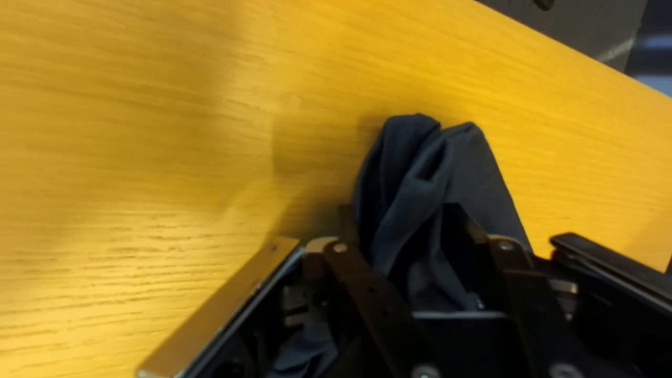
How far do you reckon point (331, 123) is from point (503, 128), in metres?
0.125 metres
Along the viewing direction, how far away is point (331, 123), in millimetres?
183 millimetres
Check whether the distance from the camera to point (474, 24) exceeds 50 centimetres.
No
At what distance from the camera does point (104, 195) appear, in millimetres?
144 millimetres
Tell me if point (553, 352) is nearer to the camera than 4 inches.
Yes
